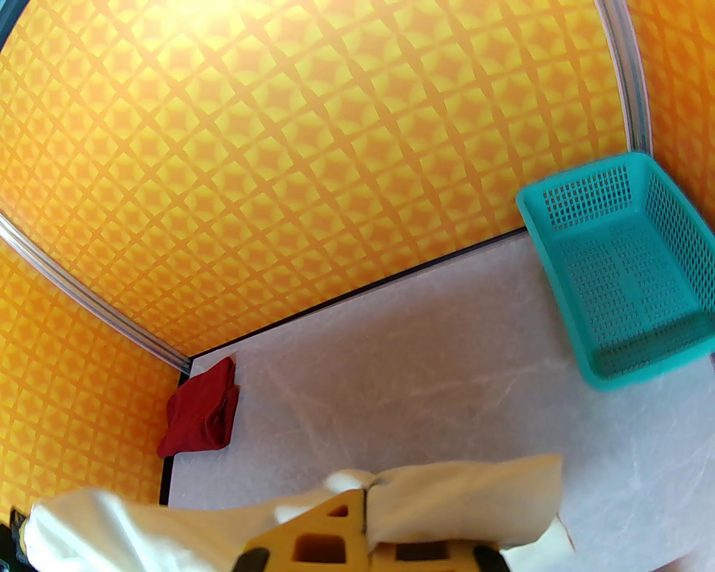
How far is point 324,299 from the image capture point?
78.8 cm

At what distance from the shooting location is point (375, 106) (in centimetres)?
47.0

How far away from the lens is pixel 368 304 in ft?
2.310

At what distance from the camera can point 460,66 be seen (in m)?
0.414

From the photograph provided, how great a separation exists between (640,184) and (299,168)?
570 mm

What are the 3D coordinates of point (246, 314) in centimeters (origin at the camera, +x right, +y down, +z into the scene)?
(-25.6, 2.2, 82.3)

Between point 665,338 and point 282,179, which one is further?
point 282,179

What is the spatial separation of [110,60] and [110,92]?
57 millimetres

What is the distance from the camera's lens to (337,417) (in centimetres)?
59.9

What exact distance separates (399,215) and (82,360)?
77.4 centimetres

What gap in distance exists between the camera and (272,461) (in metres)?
0.612

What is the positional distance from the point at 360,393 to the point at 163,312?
1.750ft

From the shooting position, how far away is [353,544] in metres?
0.063

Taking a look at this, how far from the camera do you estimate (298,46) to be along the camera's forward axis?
0.393 m

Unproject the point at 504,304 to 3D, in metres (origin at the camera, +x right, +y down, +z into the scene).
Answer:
(0.224, -0.001, 0.556)

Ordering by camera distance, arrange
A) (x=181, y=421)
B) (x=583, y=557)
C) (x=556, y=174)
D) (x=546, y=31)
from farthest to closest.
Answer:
(x=181, y=421) → (x=556, y=174) → (x=546, y=31) → (x=583, y=557)

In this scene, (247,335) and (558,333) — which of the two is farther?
(247,335)

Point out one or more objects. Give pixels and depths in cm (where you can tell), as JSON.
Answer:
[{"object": "dark red shirt", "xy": [199, 410], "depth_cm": 74.9}, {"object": "shorts", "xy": [167, 530]}, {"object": "teal mesh basket", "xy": [620, 262]}]
